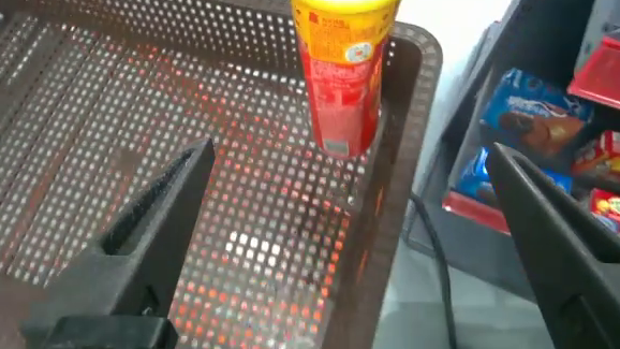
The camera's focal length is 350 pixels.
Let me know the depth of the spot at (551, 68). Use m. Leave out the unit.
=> 0.507
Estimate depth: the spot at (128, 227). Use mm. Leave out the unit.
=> 89
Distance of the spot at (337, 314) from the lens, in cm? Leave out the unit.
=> 29.5
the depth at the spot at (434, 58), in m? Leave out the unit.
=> 0.287
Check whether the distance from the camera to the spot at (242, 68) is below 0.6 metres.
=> Yes.
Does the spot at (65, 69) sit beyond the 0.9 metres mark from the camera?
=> No.
